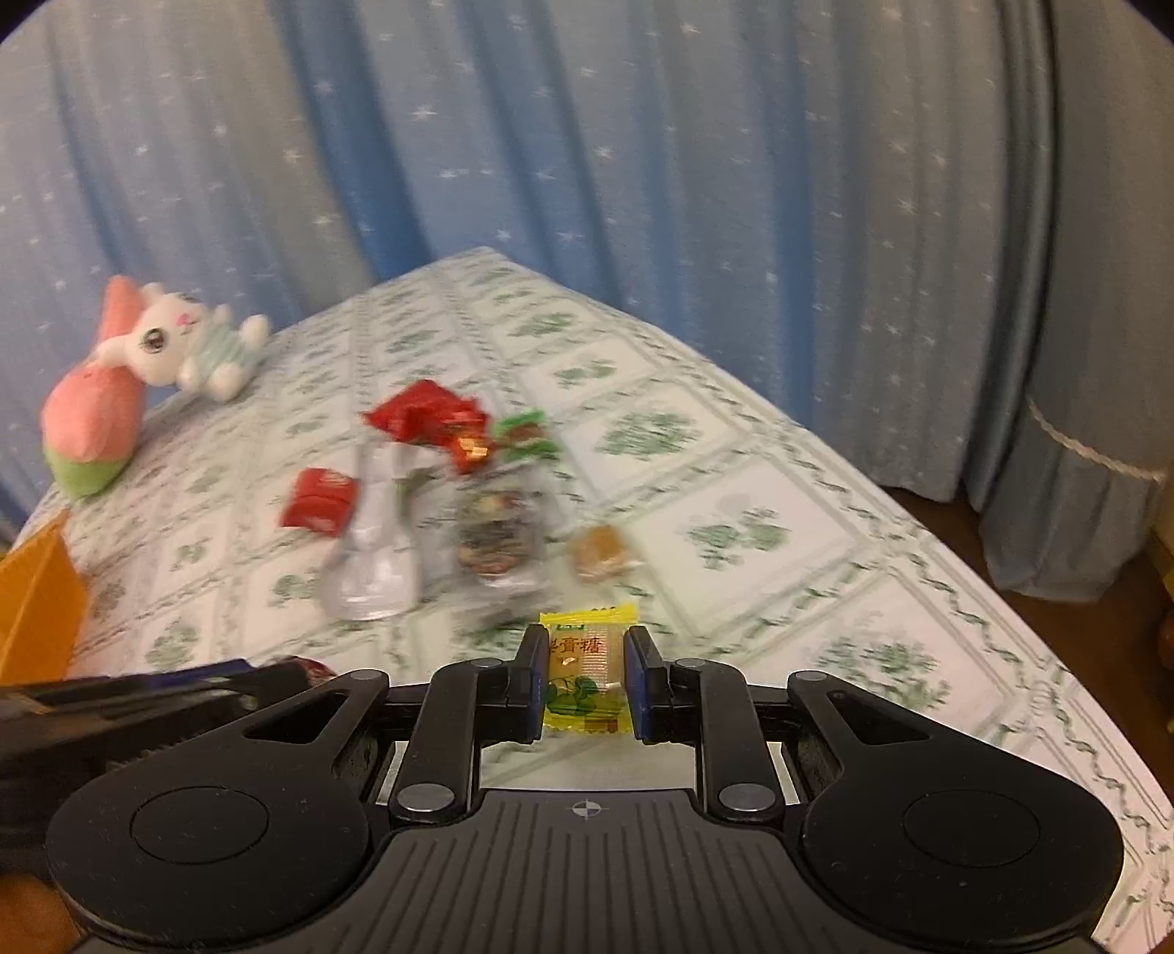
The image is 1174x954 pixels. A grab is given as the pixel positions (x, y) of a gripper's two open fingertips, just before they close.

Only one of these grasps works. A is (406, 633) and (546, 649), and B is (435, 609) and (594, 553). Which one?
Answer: B

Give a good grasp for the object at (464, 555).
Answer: [[443, 564], [573, 525]]

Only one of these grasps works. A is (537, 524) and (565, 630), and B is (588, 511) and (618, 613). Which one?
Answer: B

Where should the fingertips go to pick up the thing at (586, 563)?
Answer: [[585, 525], [618, 595]]

